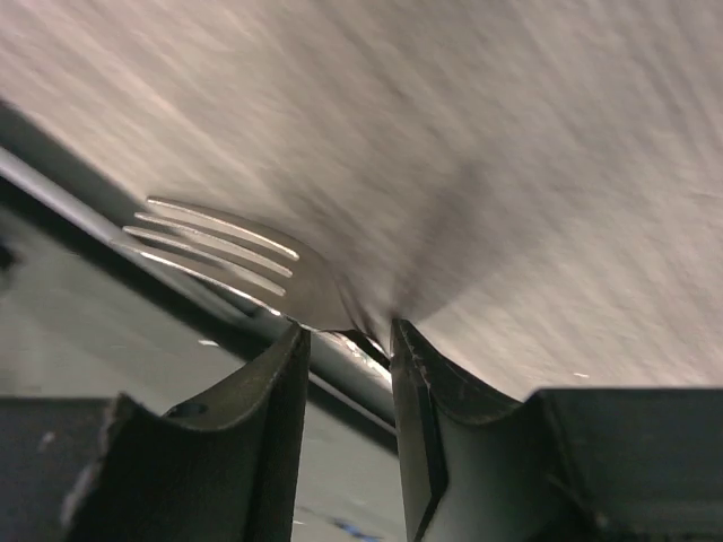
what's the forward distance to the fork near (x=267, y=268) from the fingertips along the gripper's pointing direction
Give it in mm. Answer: 7 mm.
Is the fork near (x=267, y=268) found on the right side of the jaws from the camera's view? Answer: No.
